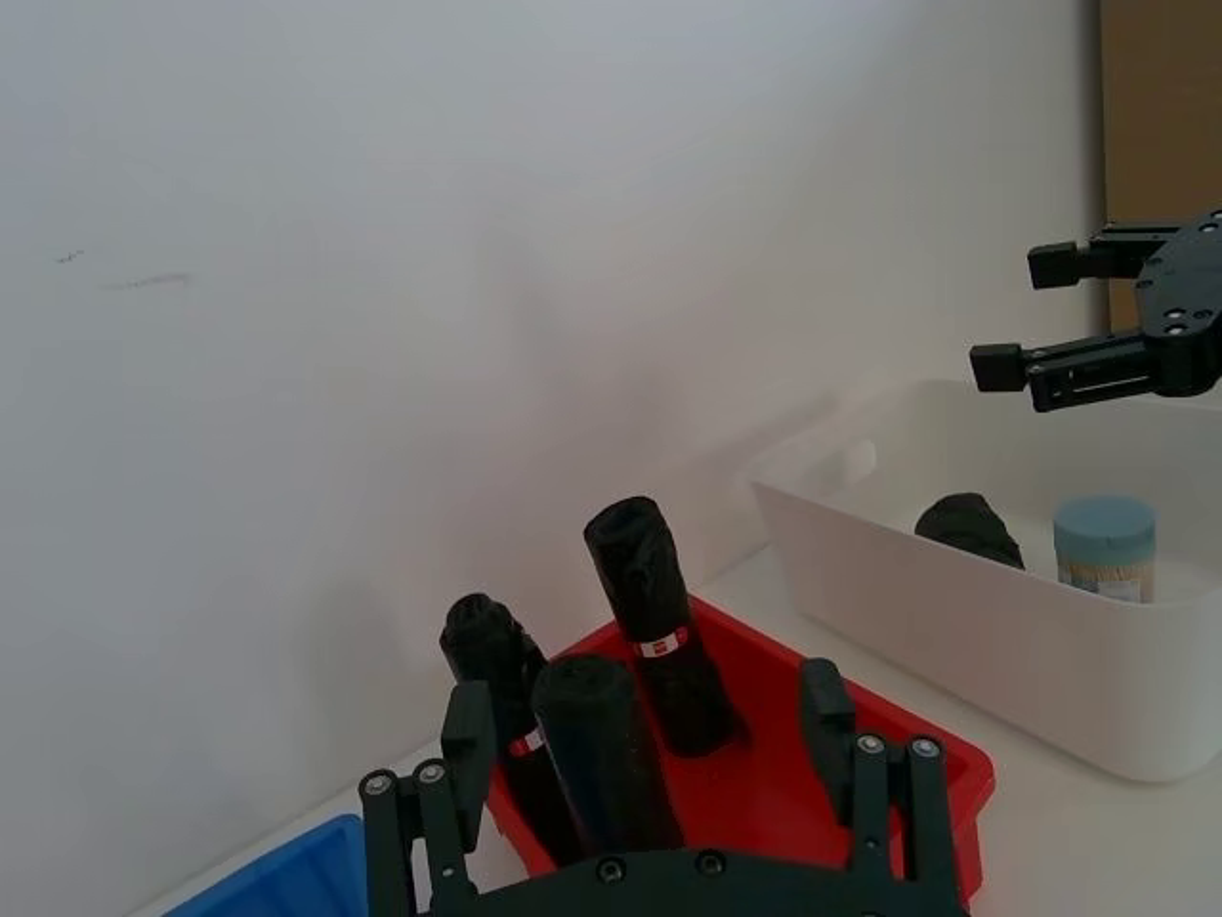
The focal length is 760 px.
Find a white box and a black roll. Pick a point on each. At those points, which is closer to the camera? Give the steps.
White box: pixel (1110, 679), depth ≈ 33.0 cm
Black roll: pixel (587, 705), depth ≈ 27.6 cm
Depths: 27.6 < 33.0
Closer: black roll
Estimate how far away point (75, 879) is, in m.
0.449
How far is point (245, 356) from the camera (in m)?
0.445
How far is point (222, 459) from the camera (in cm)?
44.8
